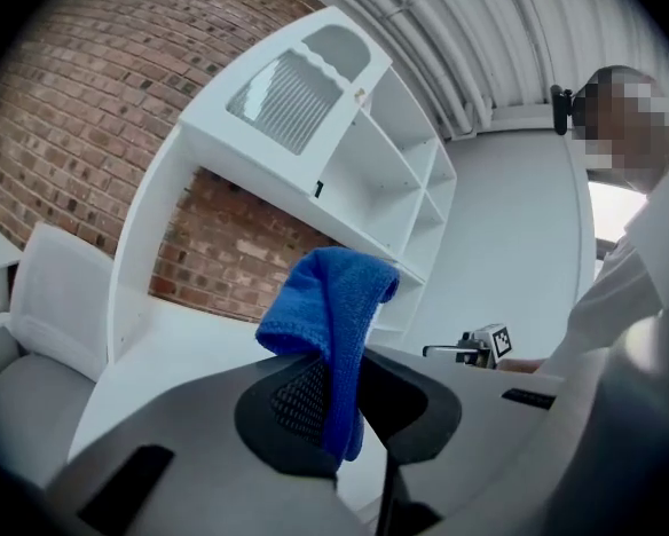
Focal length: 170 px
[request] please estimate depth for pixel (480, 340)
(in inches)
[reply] It's about 10 in away.
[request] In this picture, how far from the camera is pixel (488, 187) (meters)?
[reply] Around 0.91 m.
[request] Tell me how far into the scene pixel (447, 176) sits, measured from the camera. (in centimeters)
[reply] Pixel (447, 176) sits about 81 cm away.
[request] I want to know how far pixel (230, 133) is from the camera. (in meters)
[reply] Close to 0.23 m.
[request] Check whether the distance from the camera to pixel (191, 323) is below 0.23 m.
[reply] no
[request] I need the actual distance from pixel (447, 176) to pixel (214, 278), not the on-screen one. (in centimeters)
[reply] They're about 124 cm apart.
